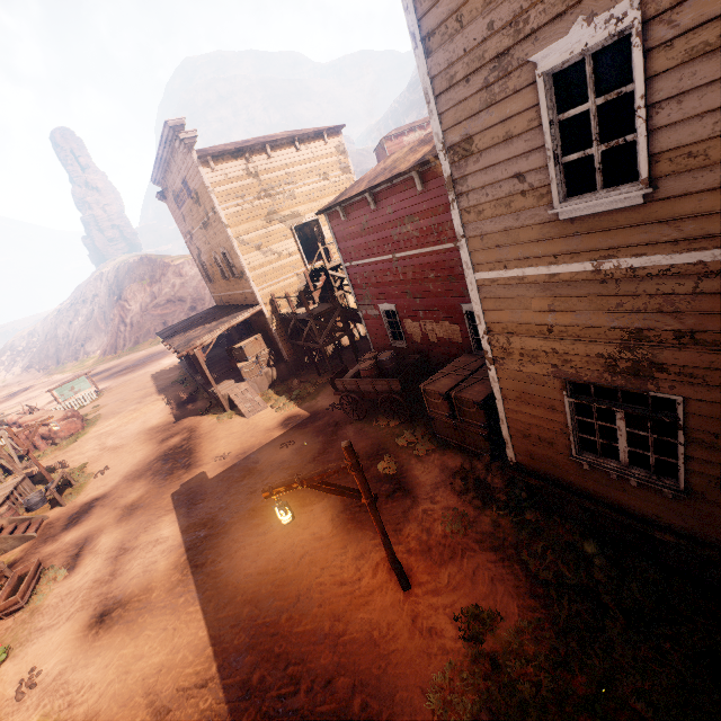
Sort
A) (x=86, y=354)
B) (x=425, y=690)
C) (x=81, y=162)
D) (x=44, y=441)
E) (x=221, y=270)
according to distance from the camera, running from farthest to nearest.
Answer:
1. (x=81, y=162)
2. (x=86, y=354)
3. (x=44, y=441)
4. (x=221, y=270)
5. (x=425, y=690)

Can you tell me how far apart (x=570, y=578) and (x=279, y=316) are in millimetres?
15700

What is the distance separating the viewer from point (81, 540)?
39.6 feet

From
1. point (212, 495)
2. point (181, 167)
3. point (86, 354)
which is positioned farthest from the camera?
point (86, 354)

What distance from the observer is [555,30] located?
11.8 feet

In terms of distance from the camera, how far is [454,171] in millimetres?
5219

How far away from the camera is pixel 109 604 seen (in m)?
9.02

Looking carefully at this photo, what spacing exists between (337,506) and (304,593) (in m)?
2.28

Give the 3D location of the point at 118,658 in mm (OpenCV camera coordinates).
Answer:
(-5054, 6232, 7539)

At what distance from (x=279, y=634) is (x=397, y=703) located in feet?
8.46

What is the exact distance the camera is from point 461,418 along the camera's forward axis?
9.33 meters

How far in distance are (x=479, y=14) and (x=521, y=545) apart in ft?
26.5

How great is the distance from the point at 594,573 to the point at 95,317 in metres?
80.2

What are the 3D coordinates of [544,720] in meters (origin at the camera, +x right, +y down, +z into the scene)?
(2.32, 4.54, 4.54)

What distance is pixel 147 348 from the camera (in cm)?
5072

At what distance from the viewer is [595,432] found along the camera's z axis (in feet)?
18.4

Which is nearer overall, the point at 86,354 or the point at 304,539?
the point at 304,539

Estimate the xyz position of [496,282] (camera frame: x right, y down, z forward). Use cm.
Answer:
(209, -120, 554)

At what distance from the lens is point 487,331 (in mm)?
6141

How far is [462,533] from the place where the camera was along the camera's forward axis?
737 cm

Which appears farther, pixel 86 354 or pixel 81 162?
pixel 81 162

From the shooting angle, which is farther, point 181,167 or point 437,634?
point 181,167

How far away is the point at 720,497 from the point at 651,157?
413 centimetres
